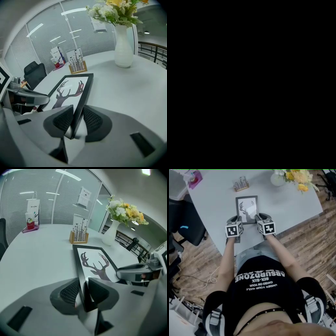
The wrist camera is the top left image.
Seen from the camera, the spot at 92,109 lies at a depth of 8.3 centimeters.
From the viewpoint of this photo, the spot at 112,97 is 12.3 centimeters away.
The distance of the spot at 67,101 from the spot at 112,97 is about 12.5 centimeters.
